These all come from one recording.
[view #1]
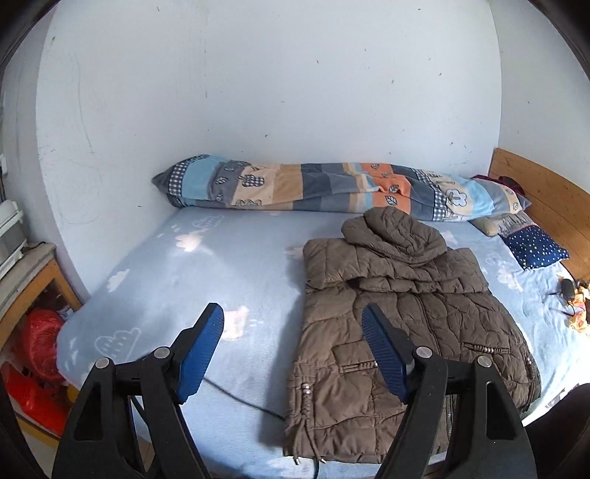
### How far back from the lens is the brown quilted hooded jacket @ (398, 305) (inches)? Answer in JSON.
{"value_in": 16.6}

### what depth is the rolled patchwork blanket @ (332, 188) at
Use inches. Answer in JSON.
{"value_in": 34.0}

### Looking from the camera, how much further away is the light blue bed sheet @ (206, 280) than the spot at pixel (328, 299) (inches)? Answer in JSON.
{"value_in": 3.9}

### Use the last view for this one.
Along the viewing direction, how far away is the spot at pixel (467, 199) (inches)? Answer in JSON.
{"value_in": 29.9}

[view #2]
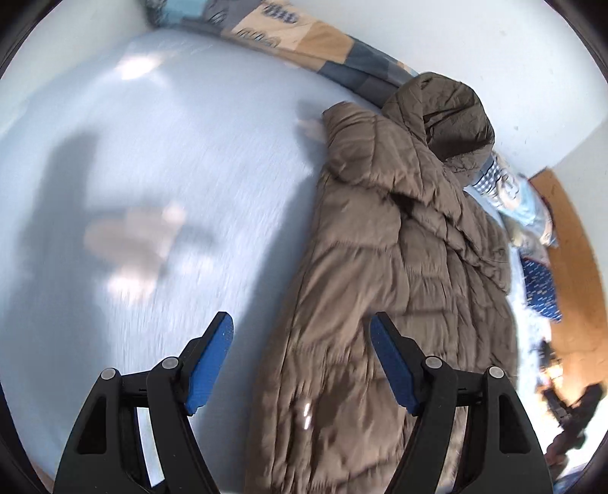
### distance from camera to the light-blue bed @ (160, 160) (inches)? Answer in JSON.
{"value_in": 7.7}

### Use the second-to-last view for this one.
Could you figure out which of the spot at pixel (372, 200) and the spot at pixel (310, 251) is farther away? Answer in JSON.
{"value": "spot at pixel (372, 200)"}

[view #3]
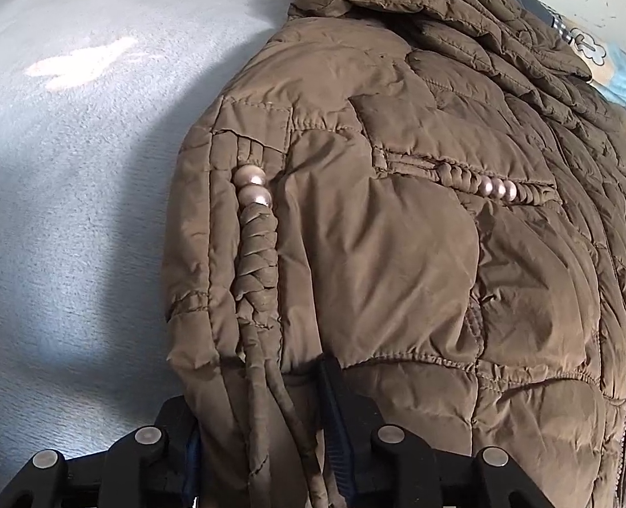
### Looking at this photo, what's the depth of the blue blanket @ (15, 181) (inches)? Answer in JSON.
{"value_in": 5.3}

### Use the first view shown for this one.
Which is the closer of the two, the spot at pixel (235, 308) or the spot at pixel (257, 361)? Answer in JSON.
{"value": "spot at pixel (257, 361)"}

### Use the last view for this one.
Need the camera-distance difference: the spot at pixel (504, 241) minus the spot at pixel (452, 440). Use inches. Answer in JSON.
{"value_in": 1.8}

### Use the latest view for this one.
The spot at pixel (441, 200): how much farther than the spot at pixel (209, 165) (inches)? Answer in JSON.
{"value_in": 0.9}

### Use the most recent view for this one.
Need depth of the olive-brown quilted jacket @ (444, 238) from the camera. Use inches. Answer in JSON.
{"value_in": 4.9}

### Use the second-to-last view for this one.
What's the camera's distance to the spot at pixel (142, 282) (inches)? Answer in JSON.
{"value_in": 6.0}

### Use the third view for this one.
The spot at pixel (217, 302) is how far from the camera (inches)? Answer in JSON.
{"value_in": 3.7}

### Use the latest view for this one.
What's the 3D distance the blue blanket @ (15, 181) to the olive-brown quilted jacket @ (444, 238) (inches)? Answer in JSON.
{"value_in": 8.1}

